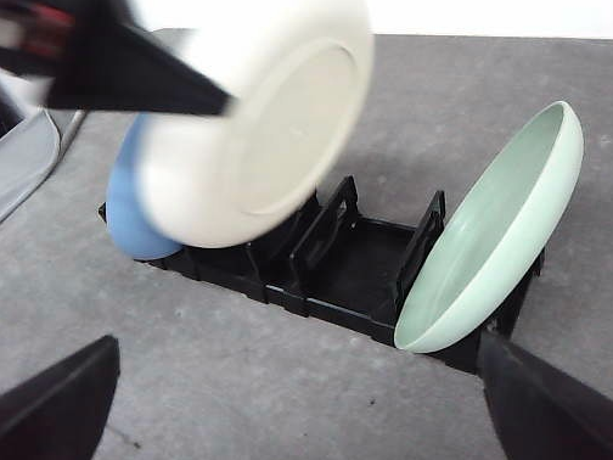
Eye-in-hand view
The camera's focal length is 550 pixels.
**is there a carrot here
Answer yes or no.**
No

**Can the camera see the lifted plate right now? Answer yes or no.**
Yes

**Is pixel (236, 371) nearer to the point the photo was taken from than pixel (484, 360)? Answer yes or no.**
No

